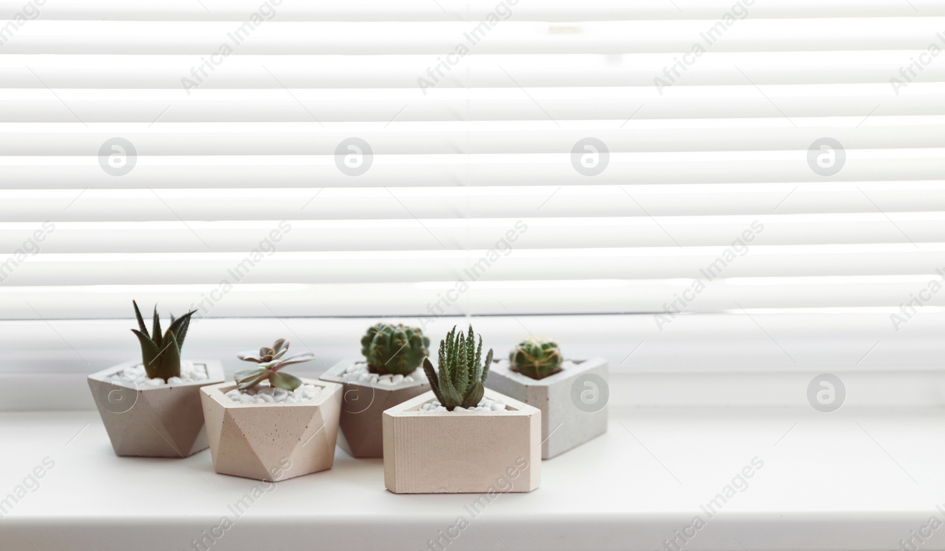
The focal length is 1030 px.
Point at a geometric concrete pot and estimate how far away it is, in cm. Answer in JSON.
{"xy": [461, 448], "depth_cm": 77.0}
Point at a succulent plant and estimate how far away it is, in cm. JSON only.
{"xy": [459, 371], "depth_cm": 78.6}
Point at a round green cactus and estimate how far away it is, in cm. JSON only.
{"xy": [394, 349], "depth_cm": 85.7}
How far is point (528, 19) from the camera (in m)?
0.906
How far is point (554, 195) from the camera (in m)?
0.927
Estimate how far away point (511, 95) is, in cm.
91.8
